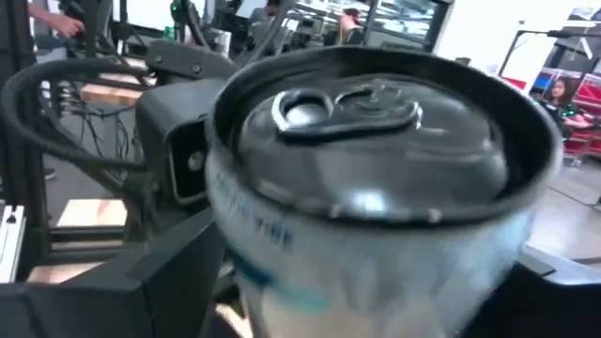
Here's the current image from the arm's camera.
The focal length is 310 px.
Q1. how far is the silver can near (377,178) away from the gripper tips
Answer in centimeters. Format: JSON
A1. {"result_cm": 5.1}

